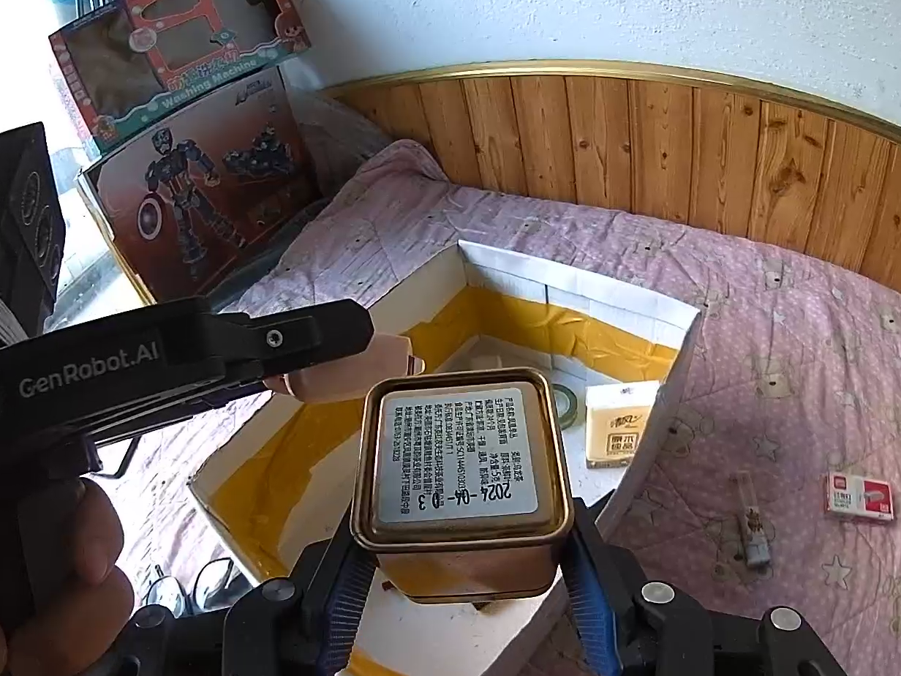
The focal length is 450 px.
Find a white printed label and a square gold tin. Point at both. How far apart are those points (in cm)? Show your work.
White printed label: pixel (453, 455), depth ≈ 9.9 cm
Square gold tin: pixel (461, 508), depth ≈ 9.1 cm
Offset across the image ≈ 1.0 cm
Depth offset = 9.9 − 9.1 = 0.8 cm
Total distance = √(offset across the image² + depth offset²) = √(1.0² + 0.8²) = 1.3 cm
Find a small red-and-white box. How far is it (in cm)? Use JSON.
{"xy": [843, 488], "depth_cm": 26.3}
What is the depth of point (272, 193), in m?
0.77
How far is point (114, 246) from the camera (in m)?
0.52
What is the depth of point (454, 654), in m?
0.27
